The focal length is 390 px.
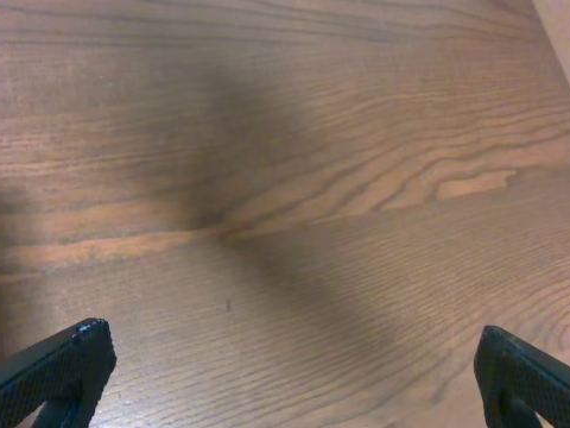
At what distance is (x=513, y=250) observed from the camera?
1.351 ft

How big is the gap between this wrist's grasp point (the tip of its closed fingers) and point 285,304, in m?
0.234

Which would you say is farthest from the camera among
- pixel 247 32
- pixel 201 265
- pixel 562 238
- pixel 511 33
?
pixel 511 33

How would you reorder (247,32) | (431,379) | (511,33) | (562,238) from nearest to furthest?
(431,379), (247,32), (562,238), (511,33)

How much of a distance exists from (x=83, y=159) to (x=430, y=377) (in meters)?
0.351

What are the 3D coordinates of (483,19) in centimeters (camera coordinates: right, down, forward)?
(26.6, -25.9, 50.6)

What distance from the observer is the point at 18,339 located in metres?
0.266

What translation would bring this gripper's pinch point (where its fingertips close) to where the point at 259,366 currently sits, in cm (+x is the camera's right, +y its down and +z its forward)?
(-2.1, 8.6, 21.0)

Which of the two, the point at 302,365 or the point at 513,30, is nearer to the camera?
the point at 302,365

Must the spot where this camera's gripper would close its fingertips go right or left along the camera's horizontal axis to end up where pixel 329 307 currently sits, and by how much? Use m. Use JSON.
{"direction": "right", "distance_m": 0.038}

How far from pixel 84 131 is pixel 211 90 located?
0.116 m

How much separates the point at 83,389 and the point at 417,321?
1.062ft

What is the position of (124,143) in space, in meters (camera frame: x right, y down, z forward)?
(-0.135, -0.059, 0.324)

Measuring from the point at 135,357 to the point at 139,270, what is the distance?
0.209 ft

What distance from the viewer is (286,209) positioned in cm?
34.9

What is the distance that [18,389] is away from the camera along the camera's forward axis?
0.214ft

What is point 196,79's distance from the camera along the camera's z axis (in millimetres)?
360

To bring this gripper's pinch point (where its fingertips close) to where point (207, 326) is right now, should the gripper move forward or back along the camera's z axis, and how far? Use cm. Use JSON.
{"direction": "forward", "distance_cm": 20.8}

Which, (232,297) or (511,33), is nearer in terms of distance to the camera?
(232,297)

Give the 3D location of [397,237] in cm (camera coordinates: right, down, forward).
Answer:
(11.0, 2.3, 37.5)

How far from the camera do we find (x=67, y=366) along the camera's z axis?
78mm

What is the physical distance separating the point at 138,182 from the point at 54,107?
0.303 ft

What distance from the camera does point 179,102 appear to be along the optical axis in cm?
34.8

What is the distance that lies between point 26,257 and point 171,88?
7.18 inches

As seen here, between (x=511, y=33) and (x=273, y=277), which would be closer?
(x=273, y=277)

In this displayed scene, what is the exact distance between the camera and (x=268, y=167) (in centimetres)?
35.6

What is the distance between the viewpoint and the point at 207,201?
1.085ft
